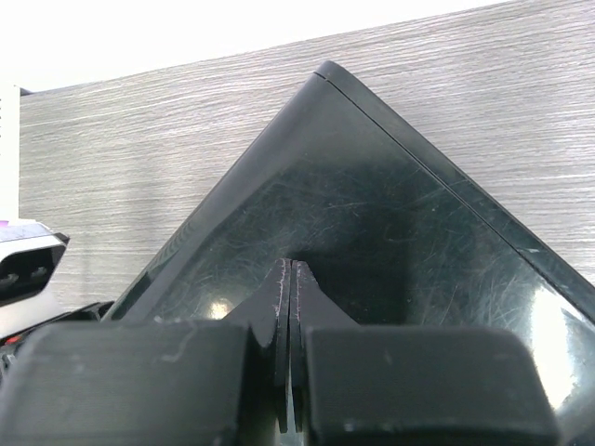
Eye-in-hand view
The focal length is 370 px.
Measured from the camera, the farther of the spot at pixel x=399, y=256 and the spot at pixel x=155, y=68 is the spot at pixel x=155, y=68.
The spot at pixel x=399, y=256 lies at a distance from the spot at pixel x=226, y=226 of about 3.1 inches.
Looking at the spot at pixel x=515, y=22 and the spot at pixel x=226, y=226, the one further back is the spot at pixel x=515, y=22.
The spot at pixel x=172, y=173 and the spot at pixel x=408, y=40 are 10.7 inches apart.
